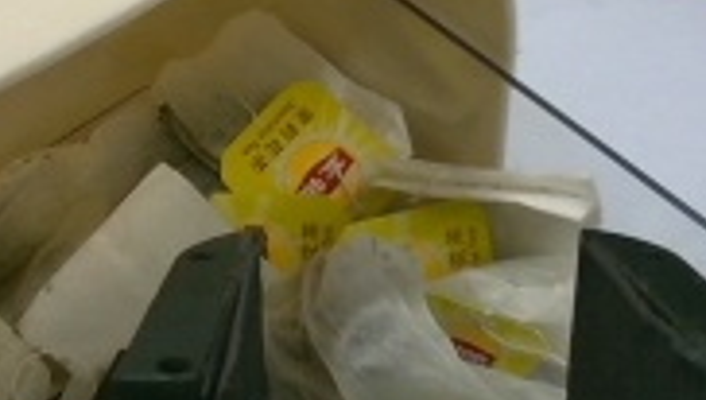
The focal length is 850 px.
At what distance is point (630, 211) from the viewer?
0.34 metres

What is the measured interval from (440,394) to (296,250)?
4.5cm

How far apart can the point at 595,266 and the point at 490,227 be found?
5.2 centimetres

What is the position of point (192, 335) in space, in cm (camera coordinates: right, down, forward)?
(-1.5, 1.3, 8.0)

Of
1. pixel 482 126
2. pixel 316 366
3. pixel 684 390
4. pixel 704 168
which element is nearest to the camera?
pixel 684 390

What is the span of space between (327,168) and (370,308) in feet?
0.14

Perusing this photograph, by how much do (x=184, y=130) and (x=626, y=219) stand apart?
8.53 inches

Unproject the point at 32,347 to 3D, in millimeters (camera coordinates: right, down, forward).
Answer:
(-54, 25, 140)

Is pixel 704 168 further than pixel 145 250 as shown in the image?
Yes

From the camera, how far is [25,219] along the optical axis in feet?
0.54

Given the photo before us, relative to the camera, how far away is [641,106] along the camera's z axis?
381mm

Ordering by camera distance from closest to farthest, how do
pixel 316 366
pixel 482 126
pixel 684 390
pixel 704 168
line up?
1. pixel 684 390
2. pixel 316 366
3. pixel 482 126
4. pixel 704 168

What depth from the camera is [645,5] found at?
0.43 meters

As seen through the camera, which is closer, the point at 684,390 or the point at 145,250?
the point at 684,390

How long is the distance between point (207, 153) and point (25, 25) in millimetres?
85

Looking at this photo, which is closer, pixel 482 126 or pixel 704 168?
pixel 482 126

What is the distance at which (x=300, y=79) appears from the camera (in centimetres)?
18.1

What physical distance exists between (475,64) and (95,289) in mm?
81

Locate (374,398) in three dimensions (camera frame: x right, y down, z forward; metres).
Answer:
(0.003, 0.030, 0.127)

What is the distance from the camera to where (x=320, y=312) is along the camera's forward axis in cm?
13.1

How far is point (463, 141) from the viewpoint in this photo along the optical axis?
0.572 ft

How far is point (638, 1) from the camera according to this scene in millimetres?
435

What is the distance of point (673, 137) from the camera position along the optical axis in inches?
14.38
